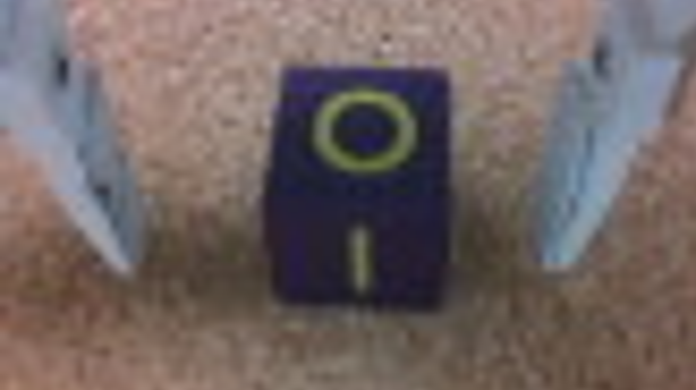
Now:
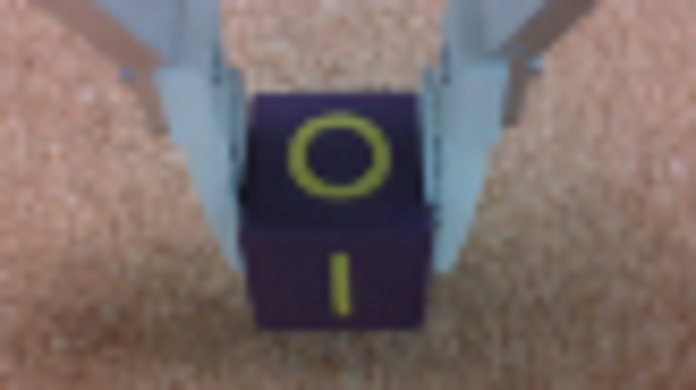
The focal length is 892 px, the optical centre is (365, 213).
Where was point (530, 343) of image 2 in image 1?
[539, 246]
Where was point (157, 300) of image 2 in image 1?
[148, 217]
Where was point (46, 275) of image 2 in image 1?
[33, 196]
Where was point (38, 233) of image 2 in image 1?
[23, 155]
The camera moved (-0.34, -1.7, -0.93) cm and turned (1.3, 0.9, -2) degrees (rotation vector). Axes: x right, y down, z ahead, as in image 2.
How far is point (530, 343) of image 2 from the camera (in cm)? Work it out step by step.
Same point in image 1: (539, 246)
Lens distortion: small
Without the rotation = (539, 246) rotated by (-1.3, -0.9, 2) degrees = (523, 272)
Shift in y = 272 − 343 = -71 px
Pixels from centre = 272 − 213 = 59 px
Depth = (focal length × move down − pixels from centre × move ahead) ÷ shift = (892 × (-1.7) − 59 × (-0.93)) ÷ (-71) = (-1516.4 − (-54.87)) ÷ (-71) = -1461.53 ÷ (-71) = 20.6 cm
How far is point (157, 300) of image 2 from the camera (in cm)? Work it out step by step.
Same point in image 1: (148, 217)
Lens distortion: small
Without the rotation = (148, 217) rotated by (-1.3, -0.9, 2) degrees = (133, 229)
Shift in y = 229 − 300 = -71 px
Pixels from centre = 229 − 213 = 16 px
Depth = (focal length × move down − pixels from centre × move ahead) ÷ shift = (892 × (-1.7) − 16 × (-0.93)) ÷ (-71) = (-1516.4 − (-14.88)) ÷ (-71) = -1501.52 ÷ (-71) = 21.1 cm
